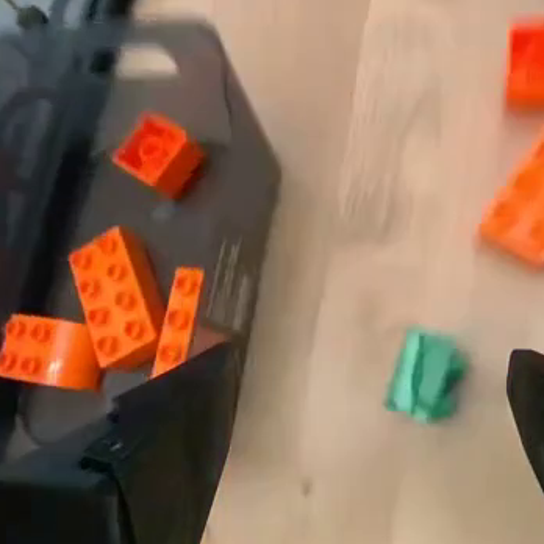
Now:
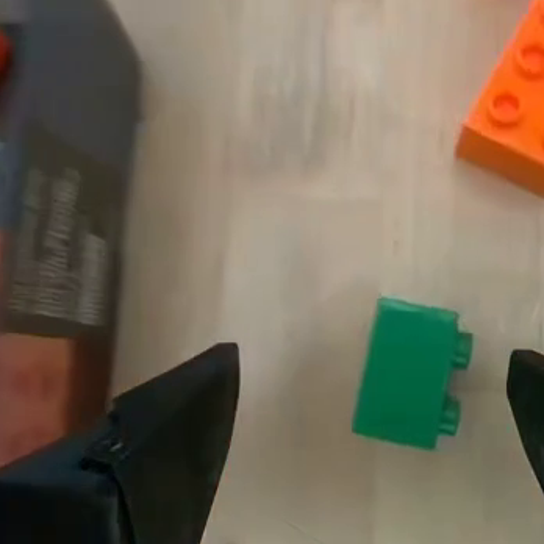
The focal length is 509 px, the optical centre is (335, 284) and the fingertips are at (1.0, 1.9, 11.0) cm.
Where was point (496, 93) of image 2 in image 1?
[498, 204]
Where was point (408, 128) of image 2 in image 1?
[449, 220]
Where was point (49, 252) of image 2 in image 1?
[223, 285]
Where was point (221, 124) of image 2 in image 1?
[326, 208]
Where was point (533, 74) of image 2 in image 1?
[524, 193]
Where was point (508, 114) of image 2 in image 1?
[505, 219]
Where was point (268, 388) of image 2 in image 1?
[339, 381]
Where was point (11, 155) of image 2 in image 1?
[206, 226]
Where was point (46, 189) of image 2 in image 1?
[227, 249]
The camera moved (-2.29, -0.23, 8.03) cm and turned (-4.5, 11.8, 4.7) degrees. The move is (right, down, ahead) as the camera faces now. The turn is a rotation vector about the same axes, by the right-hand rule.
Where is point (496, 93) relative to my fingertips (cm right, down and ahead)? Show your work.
Same point in image 1: (498, 204)
Lens distortion: small
With the camera's turn undone = (498, 204) rotated by (4.5, -11.8, -4.7) degrees = (381, 158)
Disparity in x = 381 − 496 = -115 px
Pixels from centre = 381 − 335 = 46 px
Depth = (focal length × move right − pixels from centre × move ahead) ÷ disparity = (509 × (-2.29) − 46 × 8.03) ÷ (-115) = (-1165.61 − 369.38) ÷ (-115) = -1534.99 ÷ (-115) = 13.3 cm
Right of the camera = (x − centre x) × depth ÷ focal length = (496 − 335) × 13.3 ÷ 509 = 4.2 cm
Down from the camera = (y − centre y) × depth ÷ focal length = (93 − 284) × 13.3 ÷ 509 = -5.0 cm
From the fingertips = (right, down, depth) − fingertips = (4.2, -5.0, 13.3) − (1.0, 1.9, 11.0) = (3.2, -6.9, 2.3) cm
Is that point where the fingertips would close? no
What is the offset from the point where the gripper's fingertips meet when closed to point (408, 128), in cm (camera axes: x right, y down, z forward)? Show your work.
Same point in image 1: (449, 220)
Lens distortion: small
With the camera's turn undone = (449, 220) rotated by (4.5, -11.8, -4.7) degrees = (336, 176)
Disparity in x = 336 − 408 = -72 px
Pixels from centre = 336 − 335 = 1 px
Depth = (focal length × move right − pixels from centre × move ahead) ÷ disparity = (509 × (-2.29) − 1 × 8.03) ÷ (-72) = (-1165.61 − 8.03) ÷ (-72) = -1173.64 ÷ (-72) = 16.3 cm
Right of the camera = (x − centre x) × depth ÷ focal length = (408 − 335) × 16.3 ÷ 509 = 2.3 cm
Down from the camera = (y − centre y) × depth ÷ focal length = (128 − 284) × 16.3 ÷ 509 = -5.0 cm
From the fingertips = (right, down, depth) − fingertips = (2.3, -5.0, 16.3) − (1.0, 1.9, 11.0) = (1.3, -6.9, 5.3) cm
Is that point where the fingertips would close? no
